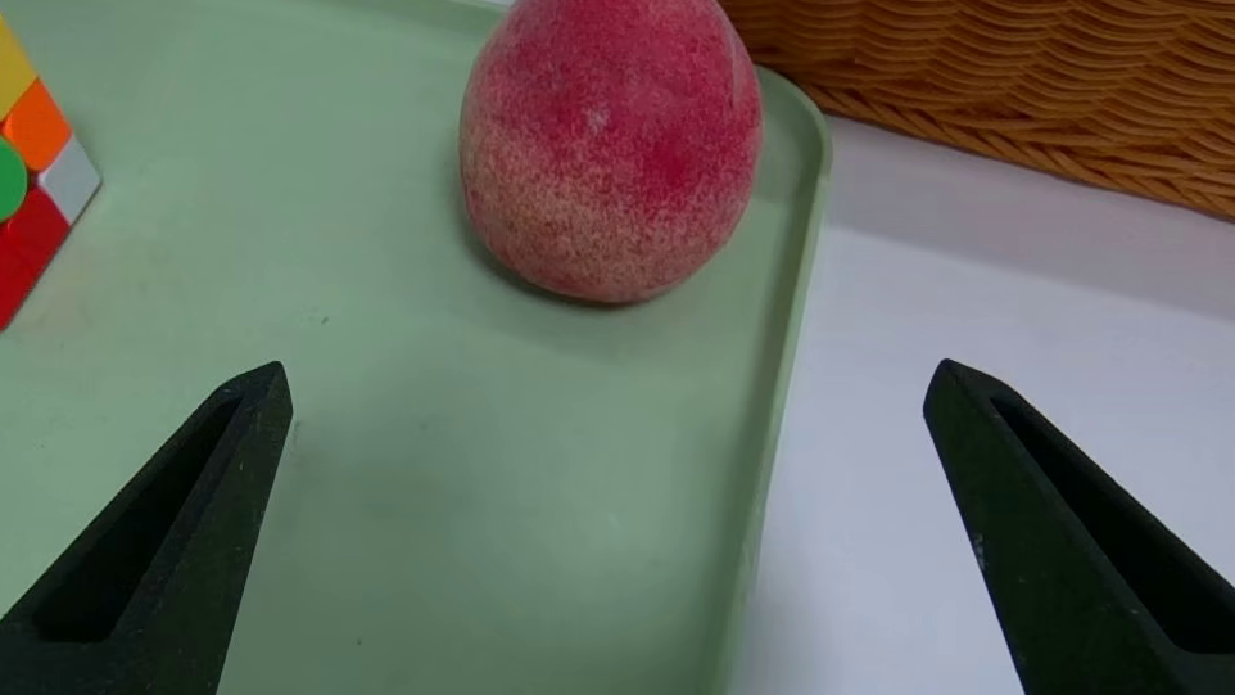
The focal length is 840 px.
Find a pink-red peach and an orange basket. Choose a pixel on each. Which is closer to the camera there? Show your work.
Pink-red peach: pixel (609, 127), depth ≈ 16.6 cm
Orange basket: pixel (1139, 73), depth ≈ 20.5 cm
Comparison: 16.6 < 20.5
Answer: pink-red peach
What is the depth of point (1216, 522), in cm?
19.5
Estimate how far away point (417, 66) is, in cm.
26.1
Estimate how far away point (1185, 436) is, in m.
0.21
